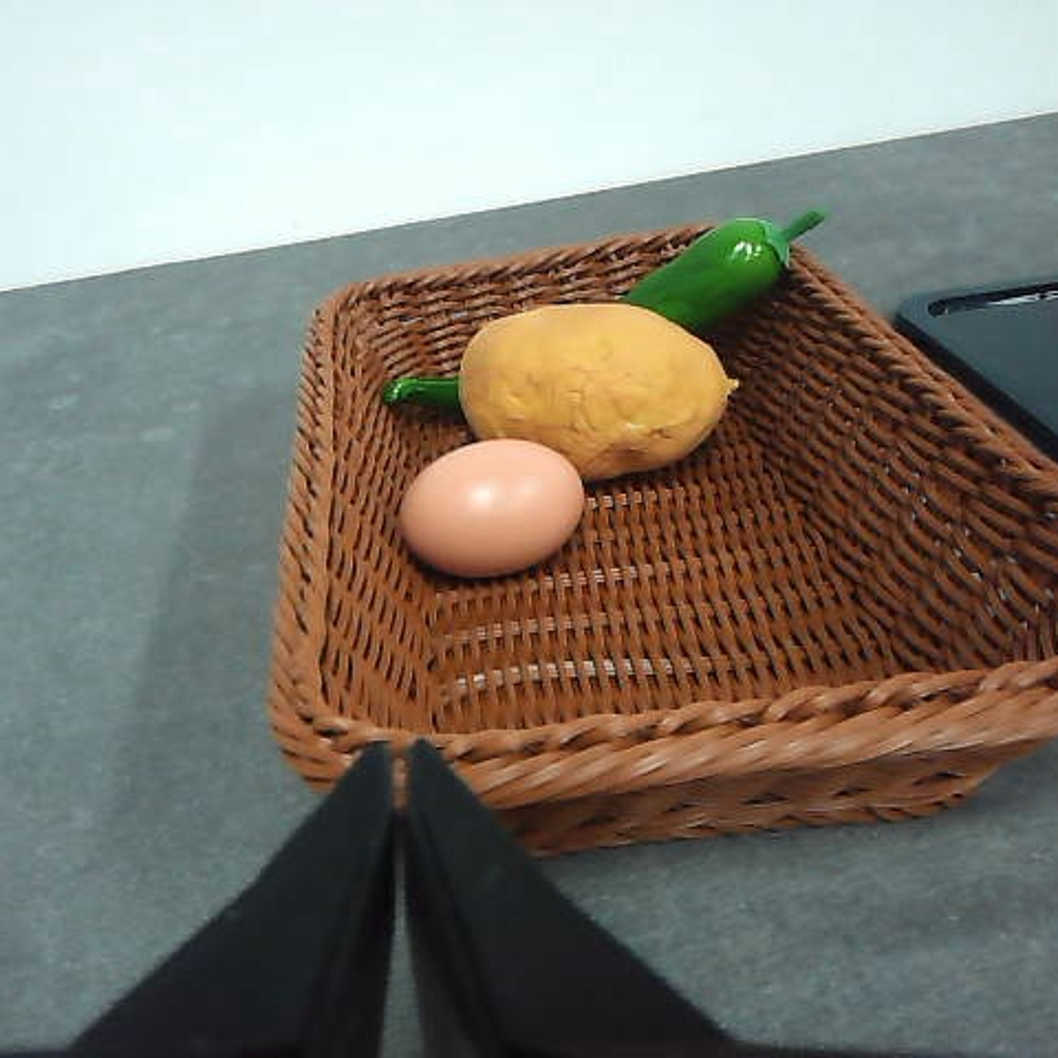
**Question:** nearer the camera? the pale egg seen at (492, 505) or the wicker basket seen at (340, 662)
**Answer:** The wicker basket.

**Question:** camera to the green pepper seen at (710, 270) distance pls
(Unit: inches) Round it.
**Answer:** 15 inches.

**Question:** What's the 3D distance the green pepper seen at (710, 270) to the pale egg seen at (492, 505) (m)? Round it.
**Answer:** 0.15 meters.

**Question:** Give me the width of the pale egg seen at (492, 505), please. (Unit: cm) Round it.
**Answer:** 4 centimeters.

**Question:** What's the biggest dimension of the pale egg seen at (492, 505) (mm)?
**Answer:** 60 millimeters.

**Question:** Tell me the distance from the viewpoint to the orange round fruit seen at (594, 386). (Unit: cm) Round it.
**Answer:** 33 centimeters.

